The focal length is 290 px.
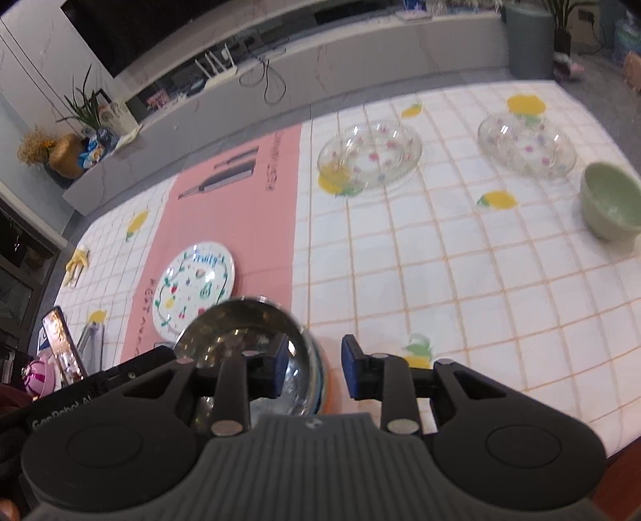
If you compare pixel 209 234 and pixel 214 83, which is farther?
pixel 214 83

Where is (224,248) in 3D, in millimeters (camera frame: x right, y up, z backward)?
(-119, 29, -381)

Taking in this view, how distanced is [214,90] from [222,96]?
0.178 feet

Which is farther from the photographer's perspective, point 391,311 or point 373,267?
point 373,267

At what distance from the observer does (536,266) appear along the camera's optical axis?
0.237 m

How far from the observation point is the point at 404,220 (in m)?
0.321

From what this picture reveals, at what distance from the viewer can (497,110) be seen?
36.1cm

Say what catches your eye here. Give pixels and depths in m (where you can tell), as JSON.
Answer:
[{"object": "green bowl", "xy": [611, 206]}, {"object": "grey counter", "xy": [321, 60], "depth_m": 1.147}, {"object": "tablecloth", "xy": [461, 261], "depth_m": 0.273}, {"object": "stand", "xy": [97, 343], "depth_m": 0.405}]

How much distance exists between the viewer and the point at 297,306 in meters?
0.314

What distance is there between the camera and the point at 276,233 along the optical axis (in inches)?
14.94

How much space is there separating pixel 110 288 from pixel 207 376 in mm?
528

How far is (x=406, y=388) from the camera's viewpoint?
7.4cm

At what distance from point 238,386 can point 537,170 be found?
1.299 ft

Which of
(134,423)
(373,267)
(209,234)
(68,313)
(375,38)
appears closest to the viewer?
(134,423)

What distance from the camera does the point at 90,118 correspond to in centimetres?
135.4

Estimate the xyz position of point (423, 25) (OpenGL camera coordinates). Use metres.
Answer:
(0.487, 1.104, -0.950)

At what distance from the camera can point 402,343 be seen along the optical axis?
255 mm

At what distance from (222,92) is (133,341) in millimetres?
1330
